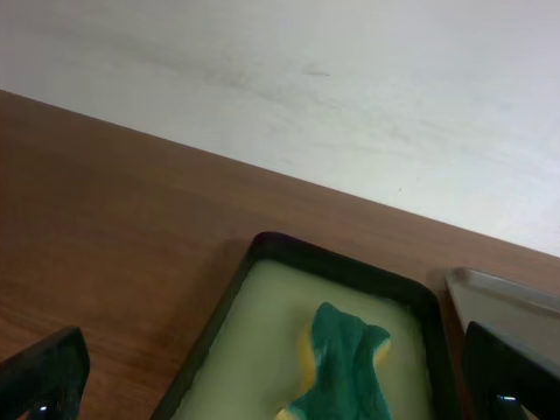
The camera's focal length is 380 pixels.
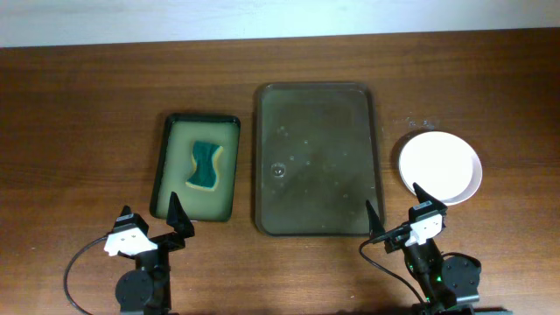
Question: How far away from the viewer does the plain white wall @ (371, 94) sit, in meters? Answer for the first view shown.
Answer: 0.564

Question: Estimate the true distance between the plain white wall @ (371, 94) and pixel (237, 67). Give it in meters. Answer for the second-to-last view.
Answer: 0.207

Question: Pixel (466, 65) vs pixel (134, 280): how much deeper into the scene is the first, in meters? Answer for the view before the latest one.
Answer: 0.190

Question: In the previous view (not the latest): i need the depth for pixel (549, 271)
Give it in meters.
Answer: 0.565

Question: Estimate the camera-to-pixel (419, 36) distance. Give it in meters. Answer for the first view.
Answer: 0.522

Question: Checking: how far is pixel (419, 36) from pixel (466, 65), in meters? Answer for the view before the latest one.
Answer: 0.078

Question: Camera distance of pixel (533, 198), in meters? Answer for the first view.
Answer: 0.592

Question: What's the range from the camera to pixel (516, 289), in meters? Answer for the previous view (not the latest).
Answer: 0.483

